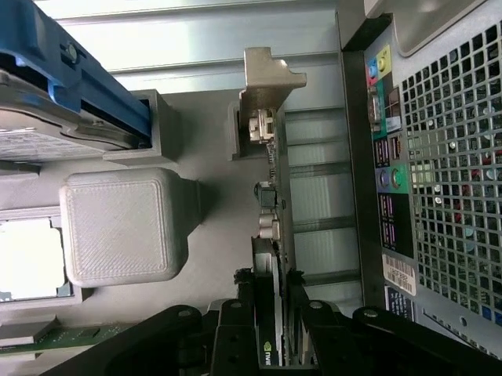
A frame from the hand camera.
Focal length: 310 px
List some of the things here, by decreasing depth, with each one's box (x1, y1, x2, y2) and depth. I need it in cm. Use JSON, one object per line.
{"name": "green circuit board", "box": [0, 324, 133, 356], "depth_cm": 19.8}
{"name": "gray plastic holder", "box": [103, 89, 183, 166], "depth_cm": 18.4}
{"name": "gray plastic box", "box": [60, 168, 200, 287], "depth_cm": 7.4}
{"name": "blue hard drive caddy", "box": [0, 0, 151, 140], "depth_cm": 7.0}

